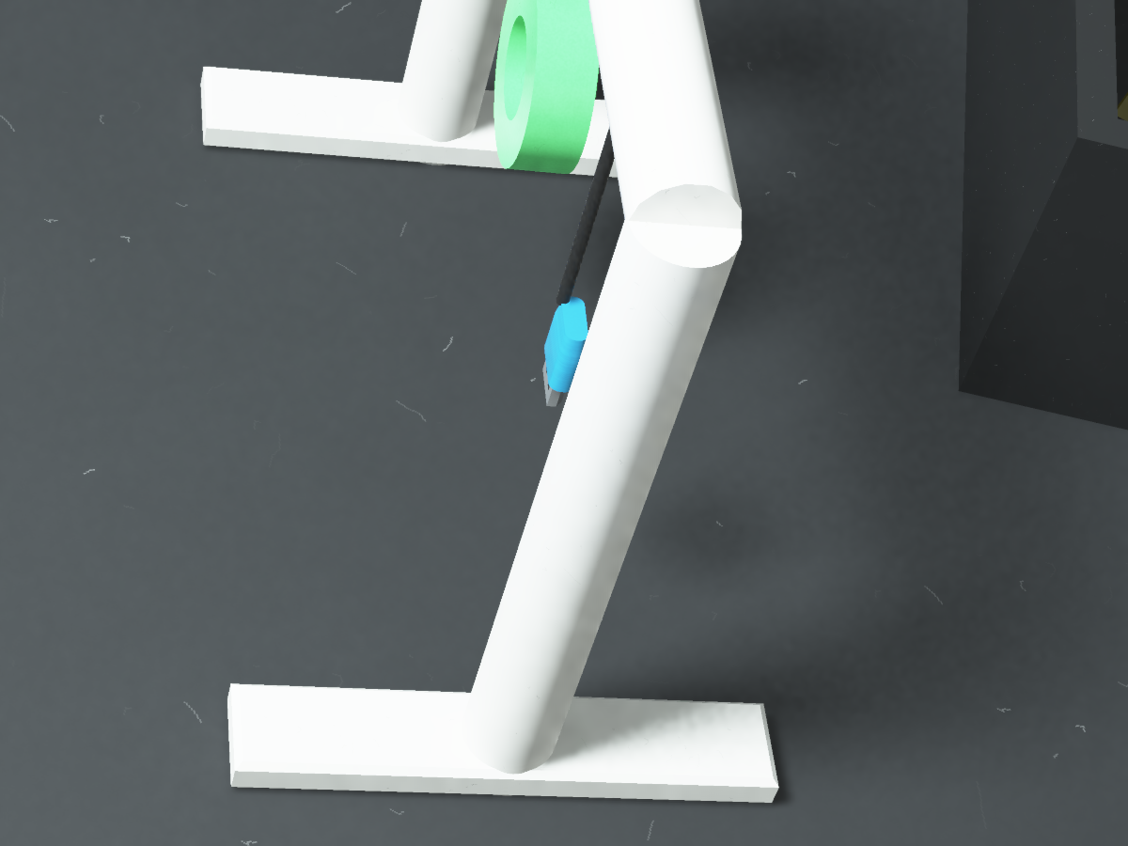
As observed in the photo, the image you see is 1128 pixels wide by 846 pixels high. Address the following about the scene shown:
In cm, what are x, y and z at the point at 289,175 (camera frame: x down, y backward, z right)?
(-8.4, -102.0, -9.3)

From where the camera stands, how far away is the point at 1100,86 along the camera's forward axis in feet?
3.12

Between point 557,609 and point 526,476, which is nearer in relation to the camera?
point 557,609

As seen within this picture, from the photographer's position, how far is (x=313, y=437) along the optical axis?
3.103ft

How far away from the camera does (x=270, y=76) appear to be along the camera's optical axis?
1.03m

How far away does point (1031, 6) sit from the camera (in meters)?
1.04

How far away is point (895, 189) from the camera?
108.1 cm

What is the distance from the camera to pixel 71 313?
3.143 feet

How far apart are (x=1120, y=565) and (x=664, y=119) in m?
0.33

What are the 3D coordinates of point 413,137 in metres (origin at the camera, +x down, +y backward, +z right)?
(-0.097, -1.028, -0.051)

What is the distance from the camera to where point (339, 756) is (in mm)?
854

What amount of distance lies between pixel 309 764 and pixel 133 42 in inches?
12.23

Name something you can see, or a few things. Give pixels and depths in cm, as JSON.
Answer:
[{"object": "plug", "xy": [564, 349], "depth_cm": 83.0}]

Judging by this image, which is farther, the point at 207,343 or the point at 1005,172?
the point at 1005,172

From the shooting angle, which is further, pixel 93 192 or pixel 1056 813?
pixel 93 192

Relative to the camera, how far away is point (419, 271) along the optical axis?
1.00 meters

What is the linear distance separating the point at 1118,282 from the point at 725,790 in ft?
0.73

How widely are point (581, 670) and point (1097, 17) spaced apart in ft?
0.96
